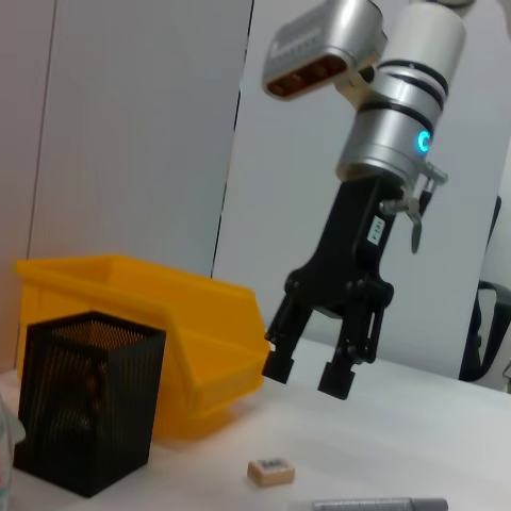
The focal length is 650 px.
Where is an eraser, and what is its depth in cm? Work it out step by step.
Location: (270, 470)
Endpoints: (246, 475), (295, 470)
Span in pixels = √((295 − 246)² + (475 − 470)²) = 49 px
Physical span ≈ 3.9 cm
Distance = focal length × physical span / span in pixels = 650 × 3.9 / 49 = 51.7 cm
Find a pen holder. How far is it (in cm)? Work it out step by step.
Location: (87, 416)
Endpoints: (20, 394), (154, 414)
Span in pixels = √((154 − 20)² + (414 − 394)²) = 135 px
Physical span ≈ 9.8 cm
Distance = focal length × physical span / span in pixels = 650 × 9.8 / 135 = 47.2 cm
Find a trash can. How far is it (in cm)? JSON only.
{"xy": [162, 319], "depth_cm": 54.0}
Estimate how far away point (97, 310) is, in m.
0.524
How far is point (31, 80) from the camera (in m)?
0.607
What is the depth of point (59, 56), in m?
0.632
